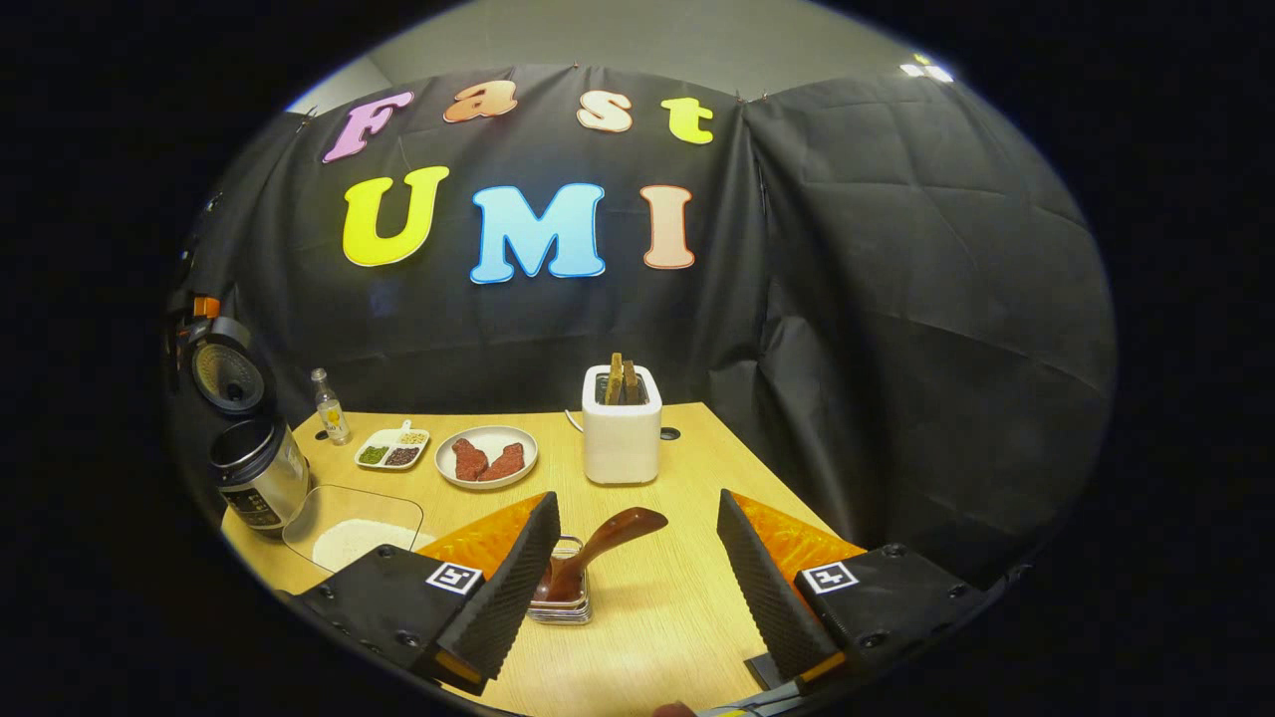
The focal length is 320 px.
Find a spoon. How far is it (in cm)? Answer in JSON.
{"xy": [635, 521], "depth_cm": 19.9}
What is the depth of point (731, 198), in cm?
92.1
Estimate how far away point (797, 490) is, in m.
0.748
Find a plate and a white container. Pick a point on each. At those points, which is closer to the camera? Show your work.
Plate: pixel (489, 436), depth ≈ 59.9 cm
White container: pixel (622, 426), depth ≈ 46.0 cm
Depths: 46.0 < 59.9
Answer: white container
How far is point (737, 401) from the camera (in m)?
1.003
